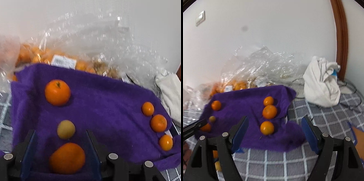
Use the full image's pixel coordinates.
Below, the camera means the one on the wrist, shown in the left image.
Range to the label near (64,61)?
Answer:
29.2 centimeters
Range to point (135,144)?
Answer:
20.3 centimeters
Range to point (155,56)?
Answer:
39.5 centimeters
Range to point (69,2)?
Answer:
29.8 centimeters
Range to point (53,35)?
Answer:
29.6 centimeters
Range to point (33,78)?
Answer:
19.1 centimeters
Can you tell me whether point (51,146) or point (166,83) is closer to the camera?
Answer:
point (51,146)
